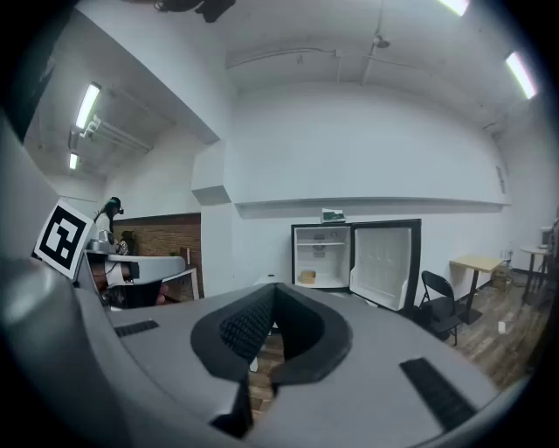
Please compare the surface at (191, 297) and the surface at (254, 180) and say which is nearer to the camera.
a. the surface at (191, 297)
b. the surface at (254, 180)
b

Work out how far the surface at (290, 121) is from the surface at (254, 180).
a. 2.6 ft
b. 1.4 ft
a

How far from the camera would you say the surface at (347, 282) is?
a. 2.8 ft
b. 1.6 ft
a

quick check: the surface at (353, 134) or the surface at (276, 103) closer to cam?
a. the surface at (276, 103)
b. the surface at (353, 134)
b

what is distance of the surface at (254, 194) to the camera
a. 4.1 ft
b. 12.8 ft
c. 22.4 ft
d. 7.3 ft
a

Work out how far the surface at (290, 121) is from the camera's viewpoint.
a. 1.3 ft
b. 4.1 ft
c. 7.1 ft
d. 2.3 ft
b

